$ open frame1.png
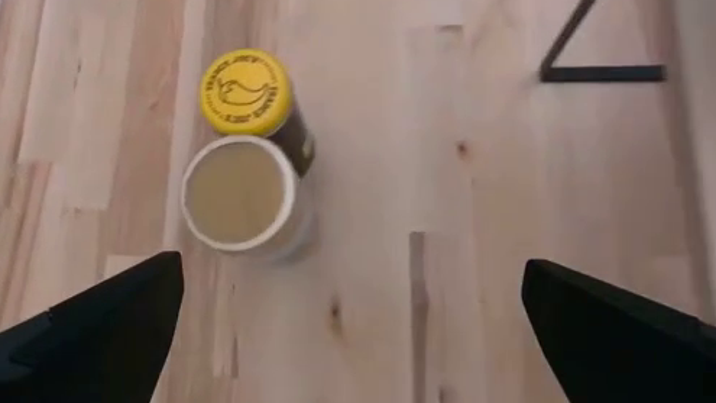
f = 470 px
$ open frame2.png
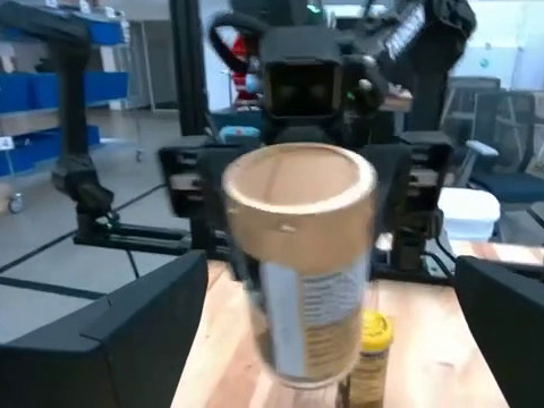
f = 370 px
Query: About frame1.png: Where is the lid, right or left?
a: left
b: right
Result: a: left
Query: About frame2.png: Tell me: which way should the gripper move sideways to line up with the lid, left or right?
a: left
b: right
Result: b: right
